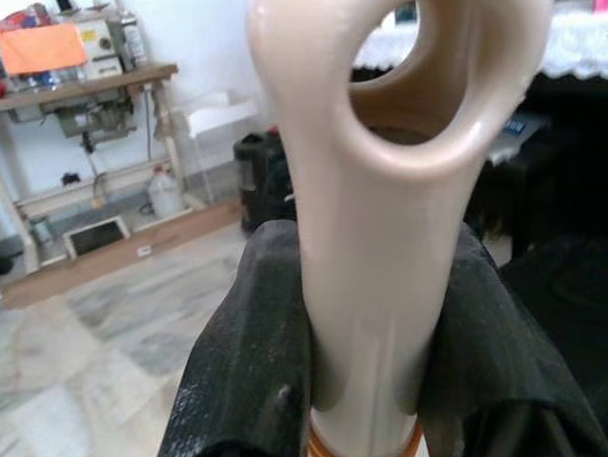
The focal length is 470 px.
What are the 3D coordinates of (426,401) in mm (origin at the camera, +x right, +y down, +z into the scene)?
(20, 28, 75)

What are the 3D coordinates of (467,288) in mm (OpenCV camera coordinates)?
(25, 9, 70)

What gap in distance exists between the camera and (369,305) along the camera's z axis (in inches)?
2.46

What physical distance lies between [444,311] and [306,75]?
0.04m

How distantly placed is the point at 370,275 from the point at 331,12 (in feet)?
0.10

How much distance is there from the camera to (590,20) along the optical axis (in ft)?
2.97

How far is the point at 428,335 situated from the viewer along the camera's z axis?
68mm

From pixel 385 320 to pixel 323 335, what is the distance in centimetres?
1.1

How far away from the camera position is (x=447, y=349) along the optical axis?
0.07 m

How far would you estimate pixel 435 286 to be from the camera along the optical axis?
0.200 feet

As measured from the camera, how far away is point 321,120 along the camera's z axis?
6.0 centimetres

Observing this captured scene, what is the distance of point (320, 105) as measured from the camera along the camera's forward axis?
5.9 centimetres

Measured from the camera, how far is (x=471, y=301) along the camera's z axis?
0.226 ft

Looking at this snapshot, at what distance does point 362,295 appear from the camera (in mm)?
62

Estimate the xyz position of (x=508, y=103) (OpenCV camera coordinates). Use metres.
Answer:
(0.030, -0.018, 0.066)
